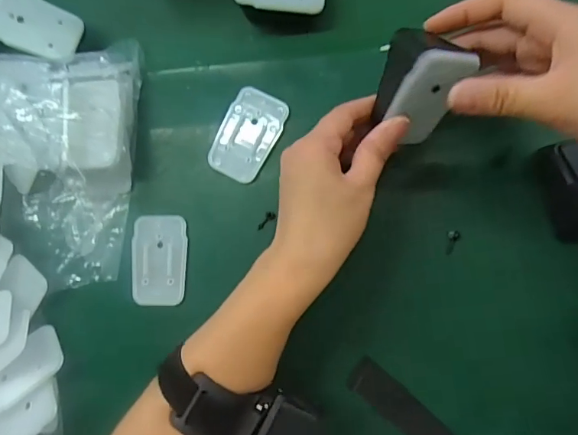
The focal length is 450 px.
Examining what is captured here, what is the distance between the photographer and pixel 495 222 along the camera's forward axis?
0.340 metres

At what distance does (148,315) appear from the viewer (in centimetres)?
36.0

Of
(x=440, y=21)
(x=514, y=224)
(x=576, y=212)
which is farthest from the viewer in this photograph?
(x=514, y=224)

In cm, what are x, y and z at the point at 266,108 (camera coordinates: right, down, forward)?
(-1.8, -8.5, 35.2)

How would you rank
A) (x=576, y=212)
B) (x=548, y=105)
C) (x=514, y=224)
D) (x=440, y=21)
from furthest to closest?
(x=514, y=224)
(x=576, y=212)
(x=440, y=21)
(x=548, y=105)

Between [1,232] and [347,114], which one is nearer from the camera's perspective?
[347,114]

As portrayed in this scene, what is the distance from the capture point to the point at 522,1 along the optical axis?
24.3 cm

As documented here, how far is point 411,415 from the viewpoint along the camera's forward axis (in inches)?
12.68

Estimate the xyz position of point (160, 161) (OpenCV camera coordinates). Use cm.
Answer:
(-10.3, -4.5, 36.4)

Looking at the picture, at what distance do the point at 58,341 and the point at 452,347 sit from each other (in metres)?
0.307

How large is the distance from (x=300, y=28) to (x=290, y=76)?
4.6cm

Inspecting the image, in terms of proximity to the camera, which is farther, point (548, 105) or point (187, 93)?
point (187, 93)

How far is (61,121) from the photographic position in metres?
0.333

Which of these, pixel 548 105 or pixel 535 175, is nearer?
pixel 548 105

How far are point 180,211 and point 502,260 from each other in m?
0.251

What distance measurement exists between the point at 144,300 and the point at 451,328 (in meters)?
0.242

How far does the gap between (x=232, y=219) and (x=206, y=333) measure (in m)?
0.119

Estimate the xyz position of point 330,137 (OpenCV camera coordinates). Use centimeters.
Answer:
(2.5, -4.8, 27.3)

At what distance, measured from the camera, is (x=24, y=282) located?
357mm

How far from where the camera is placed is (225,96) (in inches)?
14.05

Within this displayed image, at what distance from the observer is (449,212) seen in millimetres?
347

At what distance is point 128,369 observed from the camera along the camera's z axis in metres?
0.363

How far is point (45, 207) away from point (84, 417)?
0.558 feet
